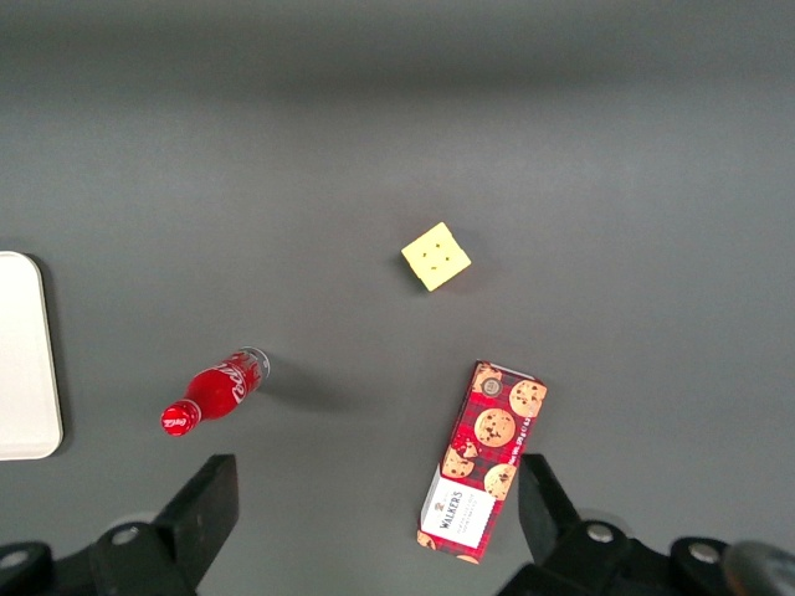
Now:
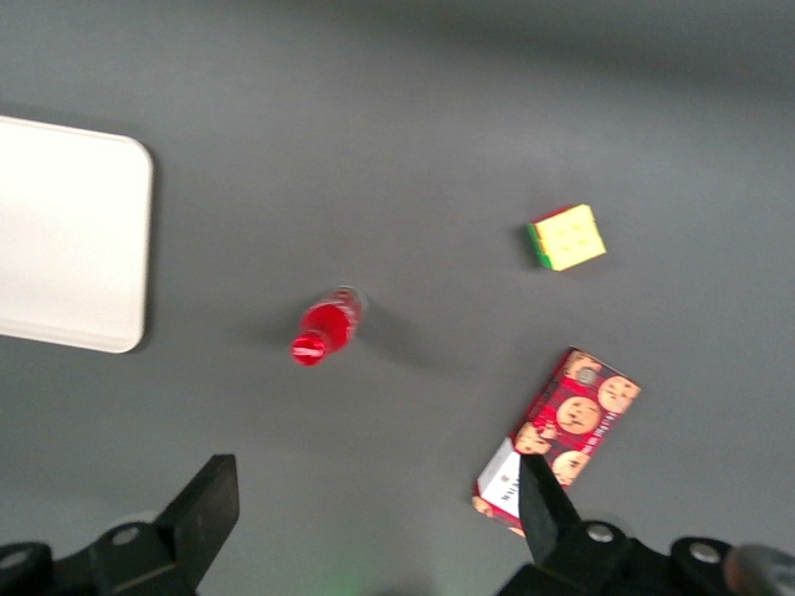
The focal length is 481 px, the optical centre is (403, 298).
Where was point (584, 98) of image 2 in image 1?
[426, 124]
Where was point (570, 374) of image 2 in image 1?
[476, 388]
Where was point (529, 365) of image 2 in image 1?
[441, 387]
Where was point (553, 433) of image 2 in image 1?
[474, 451]
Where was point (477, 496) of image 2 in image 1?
[419, 529]
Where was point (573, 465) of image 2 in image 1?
[503, 478]
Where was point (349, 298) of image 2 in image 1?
[242, 359]
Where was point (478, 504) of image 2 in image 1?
[421, 538]
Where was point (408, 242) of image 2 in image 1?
[294, 293]
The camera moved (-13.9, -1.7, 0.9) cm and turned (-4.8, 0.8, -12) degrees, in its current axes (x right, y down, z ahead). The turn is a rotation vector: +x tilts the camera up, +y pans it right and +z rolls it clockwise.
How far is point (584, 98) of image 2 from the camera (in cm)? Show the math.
Match in image 1: (426, 124)
Lens distortion: small
Without the rotation = (426, 124) rotated by (4.8, -0.8, 12) degrees = (461, 86)
Disparity in x = 461 - 584 = -123 px
Pixels from centre = 461 - 403 = 58 px
Depth = (focal length * move right - pixels from centre * move ahead) / disparity = (481 * (-13.9) - 58 * 0.9) / (-123) = (-6685.9 - 52.2) / (-123) = -6738.1 / (-123) = 54.8 cm
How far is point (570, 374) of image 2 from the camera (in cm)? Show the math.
Match in image 1: (476, 388)
Lens distortion: small
Without the rotation = (476, 388) rotated by (4.8, -0.8, 12) degrees = (452, 359)
Disparity in x = 452 - 570 = -118 px
Pixels from centre = 452 - 403 = 49 px
Depth = (focal length * move right - pixels from centre * move ahead) / disparity = (481 * (-13.9) - 49 * 0.9) / (-118) = (-6685.9 - 44.1) / (-118) = -6730 / (-118) = 57.0 cm
